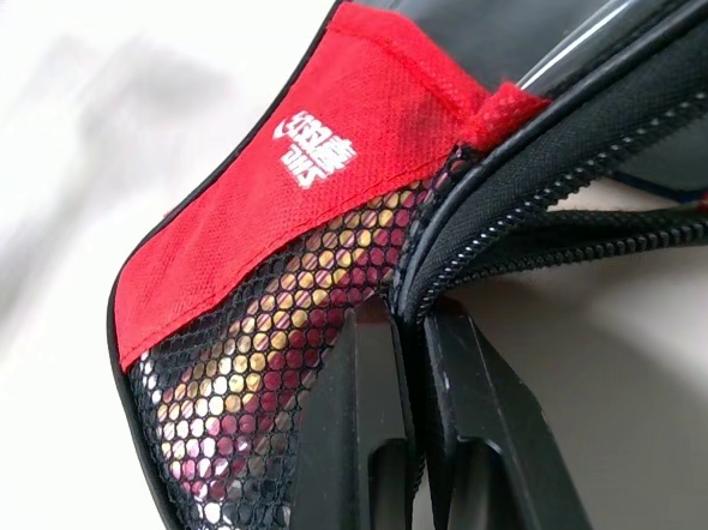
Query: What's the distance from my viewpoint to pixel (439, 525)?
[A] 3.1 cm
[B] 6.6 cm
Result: [B]
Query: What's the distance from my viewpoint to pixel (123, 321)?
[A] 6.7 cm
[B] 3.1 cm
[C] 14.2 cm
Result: [C]
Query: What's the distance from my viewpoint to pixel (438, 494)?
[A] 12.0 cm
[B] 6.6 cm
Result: [B]
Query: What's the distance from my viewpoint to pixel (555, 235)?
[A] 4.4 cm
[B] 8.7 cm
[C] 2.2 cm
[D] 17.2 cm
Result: [B]
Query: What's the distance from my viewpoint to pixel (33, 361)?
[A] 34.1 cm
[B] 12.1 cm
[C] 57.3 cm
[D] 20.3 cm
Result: [D]
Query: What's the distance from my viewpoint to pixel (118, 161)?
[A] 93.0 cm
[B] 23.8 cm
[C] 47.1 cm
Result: [B]
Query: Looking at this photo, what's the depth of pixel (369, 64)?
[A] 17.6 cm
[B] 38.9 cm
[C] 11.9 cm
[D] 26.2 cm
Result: [C]
